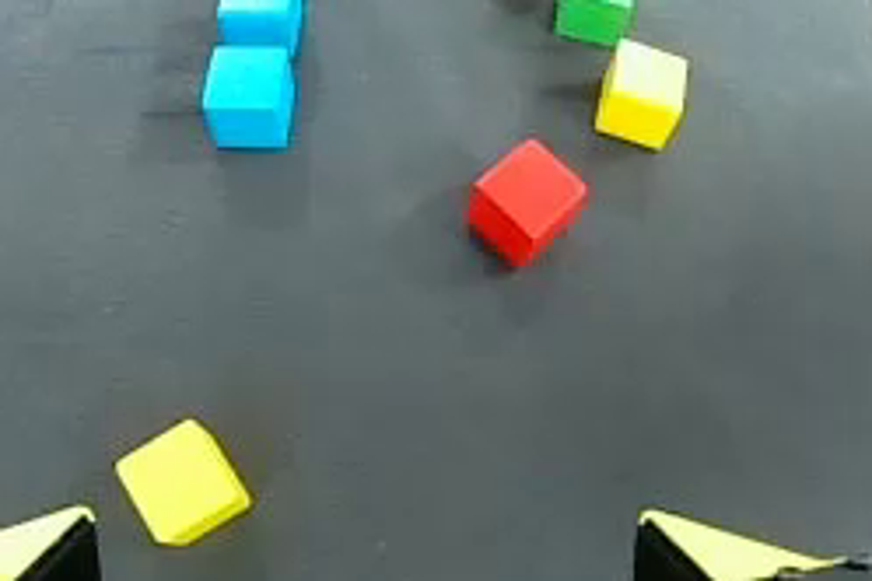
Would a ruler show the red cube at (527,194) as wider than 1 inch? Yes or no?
yes
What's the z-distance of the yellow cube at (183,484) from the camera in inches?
8.7 inches
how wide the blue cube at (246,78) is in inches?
1.4 inches
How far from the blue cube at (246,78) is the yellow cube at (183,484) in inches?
6.1 inches
